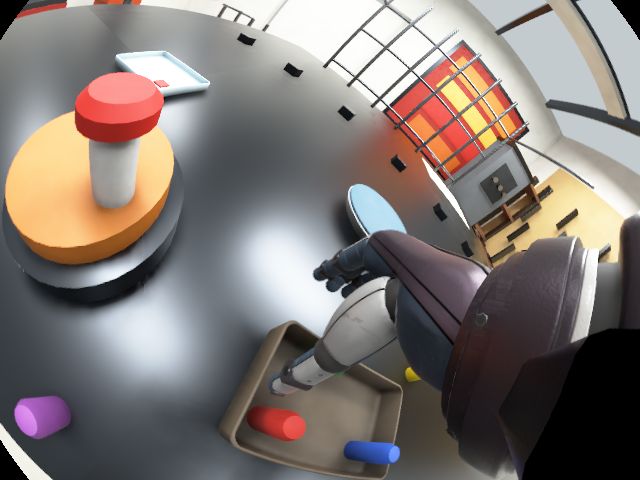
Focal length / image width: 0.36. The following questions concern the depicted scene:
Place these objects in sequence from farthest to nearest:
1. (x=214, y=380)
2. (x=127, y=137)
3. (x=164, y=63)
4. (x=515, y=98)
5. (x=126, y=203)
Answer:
(x=515, y=98)
(x=164, y=63)
(x=214, y=380)
(x=126, y=203)
(x=127, y=137)

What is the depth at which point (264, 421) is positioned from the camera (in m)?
0.111

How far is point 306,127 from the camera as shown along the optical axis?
1.648 ft

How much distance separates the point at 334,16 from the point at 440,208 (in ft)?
13.226

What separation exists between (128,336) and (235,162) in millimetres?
243

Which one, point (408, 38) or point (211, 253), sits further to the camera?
point (408, 38)

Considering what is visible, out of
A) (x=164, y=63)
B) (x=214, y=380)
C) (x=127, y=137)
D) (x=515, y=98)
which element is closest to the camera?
(x=127, y=137)

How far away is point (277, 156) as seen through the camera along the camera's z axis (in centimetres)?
35.1

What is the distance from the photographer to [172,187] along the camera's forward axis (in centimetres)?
16.4

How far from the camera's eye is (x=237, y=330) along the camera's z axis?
172mm

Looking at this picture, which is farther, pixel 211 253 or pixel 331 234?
pixel 331 234

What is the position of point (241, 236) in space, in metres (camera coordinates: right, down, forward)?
(-0.082, -0.004, 0.227)

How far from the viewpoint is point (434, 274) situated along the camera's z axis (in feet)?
0.201

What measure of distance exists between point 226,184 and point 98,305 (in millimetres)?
191

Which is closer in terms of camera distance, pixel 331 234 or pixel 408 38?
pixel 331 234

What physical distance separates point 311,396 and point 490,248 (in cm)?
326.8

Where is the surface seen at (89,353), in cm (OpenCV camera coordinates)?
(-15.7, 7.7, 8.2)

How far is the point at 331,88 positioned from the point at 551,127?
433.4 cm

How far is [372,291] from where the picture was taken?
0.076 meters

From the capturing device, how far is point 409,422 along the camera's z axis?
0.720 ft

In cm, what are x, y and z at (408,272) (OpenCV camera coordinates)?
(2.9, 1.1, 7.1)

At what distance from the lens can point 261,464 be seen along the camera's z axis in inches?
4.38

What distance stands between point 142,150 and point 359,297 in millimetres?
183
